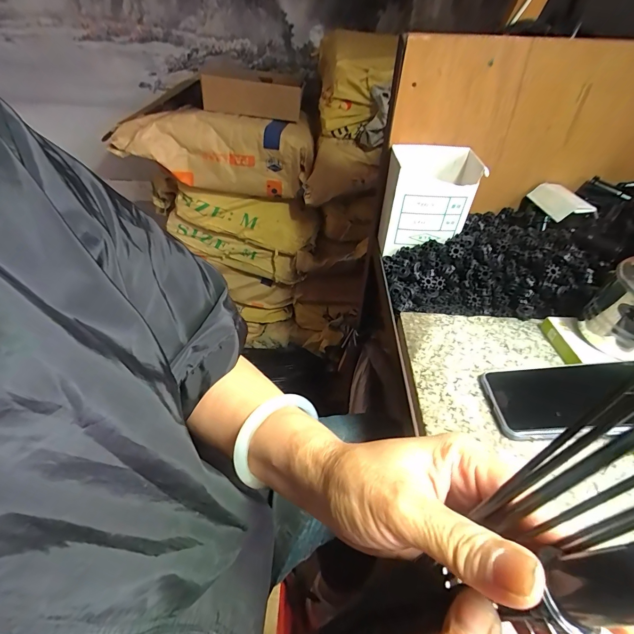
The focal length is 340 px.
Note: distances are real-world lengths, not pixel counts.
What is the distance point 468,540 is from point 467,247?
44.7cm

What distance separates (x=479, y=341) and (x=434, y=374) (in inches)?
3.47

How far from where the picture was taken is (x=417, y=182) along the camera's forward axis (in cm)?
47.9

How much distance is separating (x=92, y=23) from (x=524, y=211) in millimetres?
1536

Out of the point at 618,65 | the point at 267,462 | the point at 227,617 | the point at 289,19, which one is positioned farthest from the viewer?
the point at 289,19

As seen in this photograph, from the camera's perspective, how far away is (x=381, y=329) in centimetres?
74.4

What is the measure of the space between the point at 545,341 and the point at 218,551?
40.4cm

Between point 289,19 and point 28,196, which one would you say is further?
point 289,19

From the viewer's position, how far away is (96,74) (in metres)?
1.284

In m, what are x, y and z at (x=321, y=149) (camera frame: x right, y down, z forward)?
(0.014, -0.490, 1.001)

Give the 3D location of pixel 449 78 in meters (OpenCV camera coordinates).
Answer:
(0.167, -0.301, 0.433)

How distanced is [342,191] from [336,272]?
0.306m

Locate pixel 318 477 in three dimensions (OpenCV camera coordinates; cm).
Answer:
(0.1, 8.6, 18.2)

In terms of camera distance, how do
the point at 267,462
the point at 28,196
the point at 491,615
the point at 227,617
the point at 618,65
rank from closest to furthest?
the point at 491,615
the point at 28,196
the point at 267,462
the point at 227,617
the point at 618,65

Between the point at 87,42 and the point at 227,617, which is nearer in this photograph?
the point at 227,617

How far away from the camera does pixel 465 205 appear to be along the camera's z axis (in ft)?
1.632

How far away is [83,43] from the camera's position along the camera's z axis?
1224mm

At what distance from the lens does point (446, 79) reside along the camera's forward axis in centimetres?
43.3

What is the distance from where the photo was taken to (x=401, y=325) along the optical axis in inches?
16.87

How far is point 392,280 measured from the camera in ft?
1.662

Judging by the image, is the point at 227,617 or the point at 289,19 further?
the point at 289,19

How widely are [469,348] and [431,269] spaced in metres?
0.142

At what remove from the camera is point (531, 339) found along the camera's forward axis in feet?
1.355
